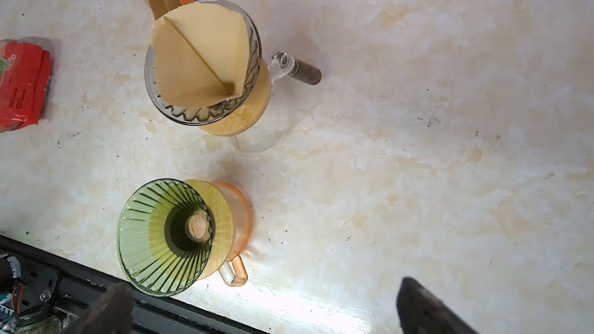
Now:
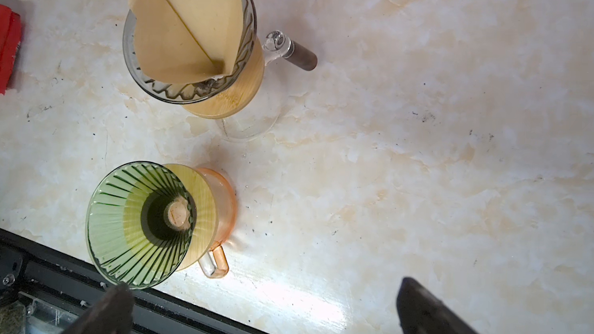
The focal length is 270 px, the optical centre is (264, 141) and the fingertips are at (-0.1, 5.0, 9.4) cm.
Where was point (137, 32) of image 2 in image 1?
[157, 64]
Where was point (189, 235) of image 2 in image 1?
[209, 244]
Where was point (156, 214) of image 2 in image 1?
[178, 227]
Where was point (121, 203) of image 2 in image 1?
[146, 217]
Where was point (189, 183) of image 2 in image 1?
[207, 196]
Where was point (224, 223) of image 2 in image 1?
[241, 234]
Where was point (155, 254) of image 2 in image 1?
[179, 264]
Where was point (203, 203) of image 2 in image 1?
[221, 215]
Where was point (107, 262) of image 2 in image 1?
[136, 273]
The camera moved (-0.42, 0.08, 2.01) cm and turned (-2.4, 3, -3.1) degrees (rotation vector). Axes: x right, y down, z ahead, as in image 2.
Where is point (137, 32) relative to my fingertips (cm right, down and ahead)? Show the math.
In image 1: (157, 64)
Lens distortion: small, but non-square pixels can throw off triangulation
Depth ≈ 20.7 cm
Right of the camera ≈ -9.7 cm
Down from the camera ≈ -7.8 cm
Offset = (right, down, depth) − fingertips = (-9.7, -7.8, 20.7) − (-0.1, 5.0, 9.4) = (-9.6, -12.8, 11.3) cm
Would the fingertips close on that exact spot? no
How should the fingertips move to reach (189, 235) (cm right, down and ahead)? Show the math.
In image 1: (209, 244)
Lens distortion: small
Corrected for the turn = (209, 244) rotated by (2.4, -3, 3.1) degrees = (190, 229)
Disparity in y = 229 − 235 = -6 px, too small to triangulate
Depth ≈ 21.4 cm
Right of the camera ≈ -5.9 cm
Down from the camera ≈ 6.9 cm
Offset = (right, down, depth) − fingertips = (-5.9, 6.9, 21.4) − (-0.1, 5.0, 9.4) = (-5.8, 1.9, 12.0) cm
Would the fingertips close on that exact spot? no
